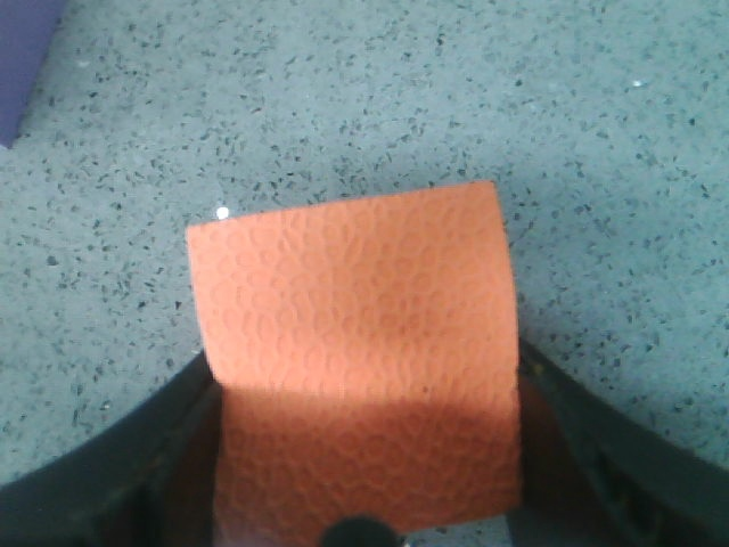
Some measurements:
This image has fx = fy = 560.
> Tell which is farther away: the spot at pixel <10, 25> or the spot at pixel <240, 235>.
The spot at pixel <10, 25>.
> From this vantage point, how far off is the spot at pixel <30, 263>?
0.167 m.
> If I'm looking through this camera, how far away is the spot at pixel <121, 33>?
0.187 m.
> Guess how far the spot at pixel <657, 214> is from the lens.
0.167 m.
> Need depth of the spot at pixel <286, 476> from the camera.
0.094 m.
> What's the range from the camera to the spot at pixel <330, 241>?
0.103 m.
